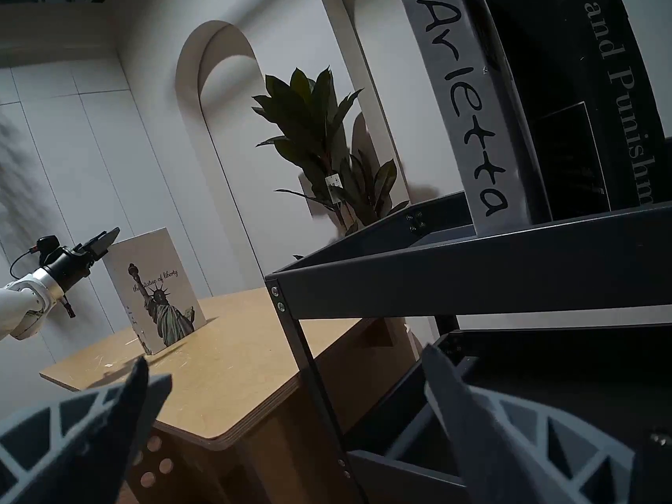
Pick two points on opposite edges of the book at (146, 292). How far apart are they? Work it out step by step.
Physical span ≈ 17.4 cm
Edges: (122, 303), (186, 276)
Span in the image = √((186 − 122)² + (303 − 276)²) = 69 px
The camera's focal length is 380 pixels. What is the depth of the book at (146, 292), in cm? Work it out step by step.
Depth = focal length × physical span ÷ span in the image = 380 × 17.4 ÷ 69 = 95.8 cm
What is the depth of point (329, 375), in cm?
61.1
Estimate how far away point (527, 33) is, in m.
0.26
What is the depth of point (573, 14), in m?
0.19
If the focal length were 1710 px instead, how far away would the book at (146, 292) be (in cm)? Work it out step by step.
Depth = focal length × physical span ÷ span in the image = 1710 × 17.4 ÷ 69 = 431.2 cm
